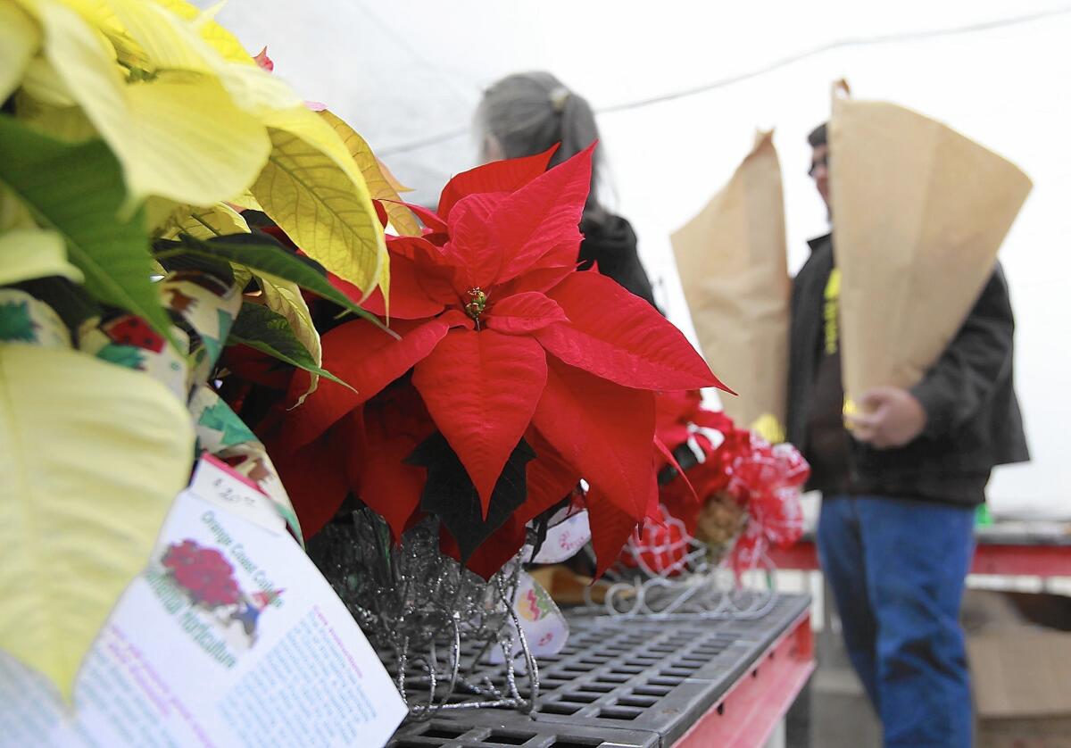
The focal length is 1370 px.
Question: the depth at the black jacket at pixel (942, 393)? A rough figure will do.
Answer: About 234 centimeters.

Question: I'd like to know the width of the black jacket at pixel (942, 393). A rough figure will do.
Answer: About 50 centimeters.

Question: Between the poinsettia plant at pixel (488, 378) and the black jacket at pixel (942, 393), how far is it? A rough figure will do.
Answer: About 156 centimeters.

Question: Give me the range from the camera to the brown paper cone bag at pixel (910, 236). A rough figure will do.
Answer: About 228 centimeters.

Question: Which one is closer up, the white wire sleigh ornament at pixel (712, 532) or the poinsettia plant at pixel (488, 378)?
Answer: The poinsettia plant.

